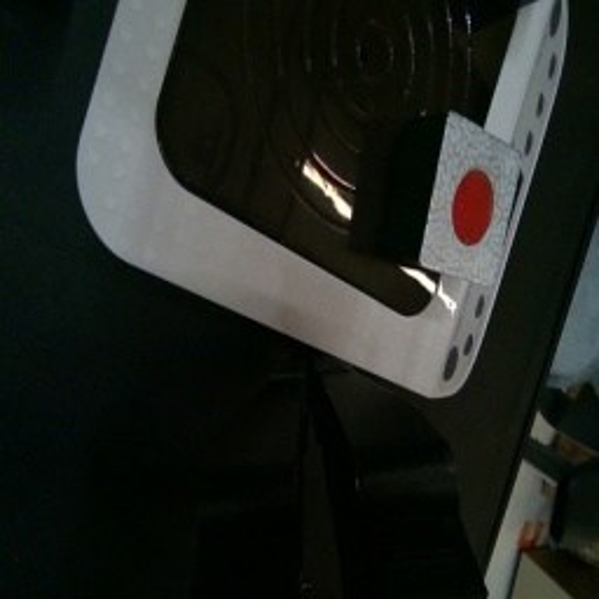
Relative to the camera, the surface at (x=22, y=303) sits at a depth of 4.6 inches.
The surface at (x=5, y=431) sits 4.7 inches from the camera.
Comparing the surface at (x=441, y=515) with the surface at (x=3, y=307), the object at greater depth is the surface at (x=3, y=307).
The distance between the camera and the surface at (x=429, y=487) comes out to 2.8 inches.
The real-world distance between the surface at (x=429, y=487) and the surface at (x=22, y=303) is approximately 4.9 inches.
